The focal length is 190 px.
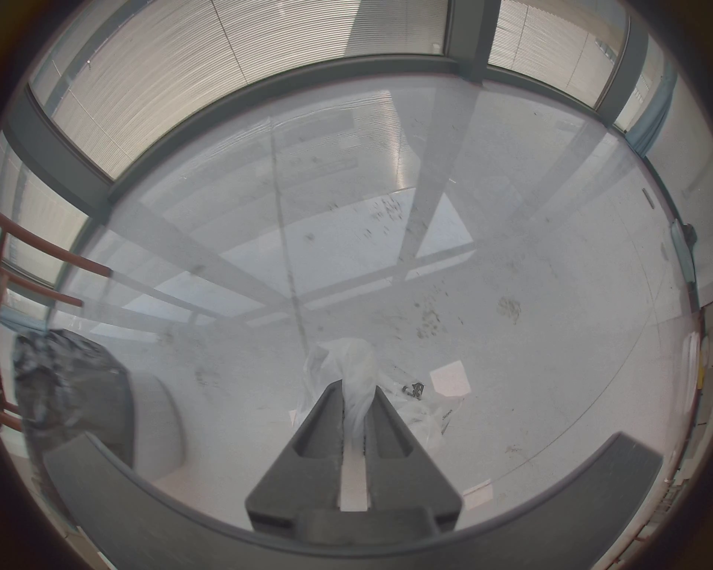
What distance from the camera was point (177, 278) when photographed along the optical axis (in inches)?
9.96
